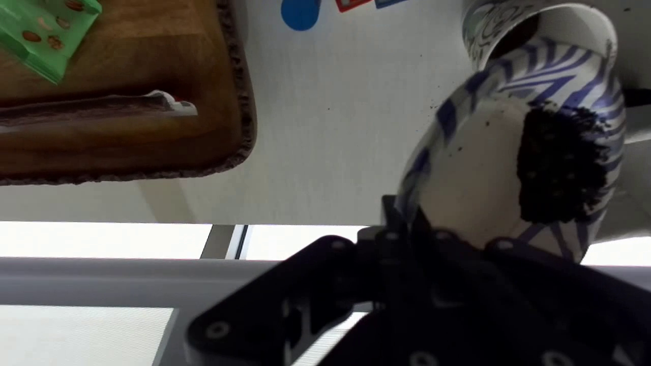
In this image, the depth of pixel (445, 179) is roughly 6.9 inches.
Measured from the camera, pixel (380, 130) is 16.6 inches away.
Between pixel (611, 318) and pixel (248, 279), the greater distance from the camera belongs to pixel (248, 279).
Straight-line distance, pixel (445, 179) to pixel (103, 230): 25.0 inches.
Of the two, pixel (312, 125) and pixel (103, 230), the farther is pixel (103, 230).
